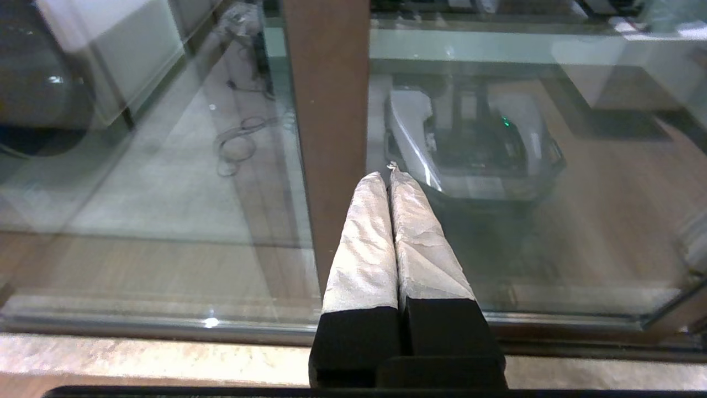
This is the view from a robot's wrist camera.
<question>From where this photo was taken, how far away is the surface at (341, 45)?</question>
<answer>325mm.</answer>
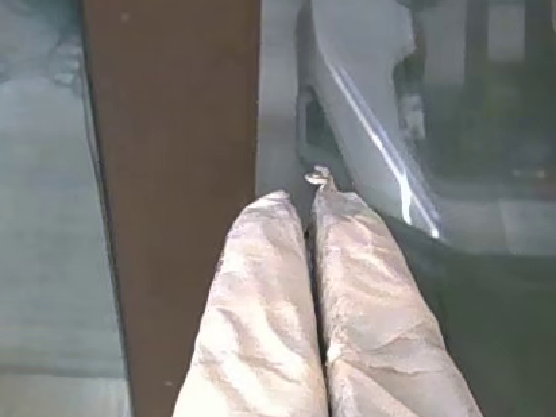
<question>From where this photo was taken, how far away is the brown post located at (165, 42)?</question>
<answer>381mm.</answer>
